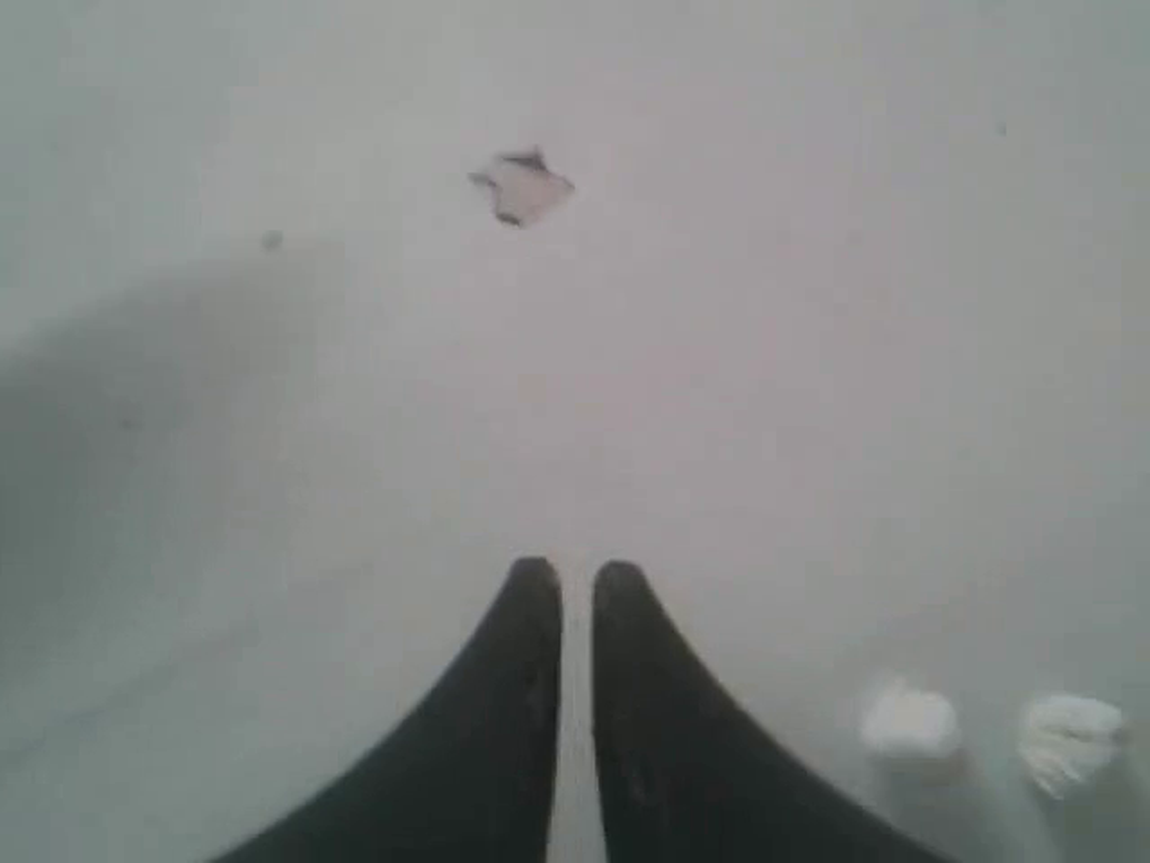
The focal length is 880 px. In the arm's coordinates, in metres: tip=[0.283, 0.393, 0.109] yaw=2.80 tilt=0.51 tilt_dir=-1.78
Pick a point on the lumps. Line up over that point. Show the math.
Lumps: pixel (911, 725)
Where the gripper would land: (593, 581)
Offset right in the image ≈ 0.074 m
Offset up in the image ≈ -0.031 m
Image right, in the arm's axes = (cos(yaw), sin(yaw)) = (cos(2.80), sin(2.80)) = (-0.942, 0.335)
Image up, in the arm's axes = (-sin(yaw), cos(yaw)) = (-0.335, -0.942)
Move = offset right · image right + offset up · image up = 0.074 · (-0.942, 0.335) + (-0.031) · (-0.335, -0.942) = (-0.059, 0.054) m
Target = tip + move = (0.283, 0.393) + (-0.059, 0.054) = (0.224, 0.447) m
Distance to move = √((-0.059)² + 0.054²) = 0.080 m
Lined up to begin with (within 0.02 m)? 0.080 ≥ 0.02, so no
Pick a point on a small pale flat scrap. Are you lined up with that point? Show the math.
Small pale flat scrap: pixel (523, 186)
Where the gripper would land: (593, 581)
Offset right in the image ≈ -0.021 m
Offset up in the image ≈ 0.103 m
Image right, in the arm's axes = (cos(yaw), sin(yaw)) = (cos(2.80), sin(2.80)) = (-0.942, 0.335)
Image up, in the arm's axes = (-sin(yaw), cos(yaw)) = (-0.335, -0.942)
Move = offset right · image right + offset up · image up = -0.021 · (-0.942, 0.335) + 0.103 · (-0.335, -0.942) = (-0.015, -0.104) m
Target = tip + move = (0.283, 0.393) + (-0.015, -0.104) = (0.268, 0.289) m
Distance to move = √((-0.015)² + (-0.104)²) = 0.105 m
Lined up (within 0.02 m)? 0.105 ≥ 0.02, so no
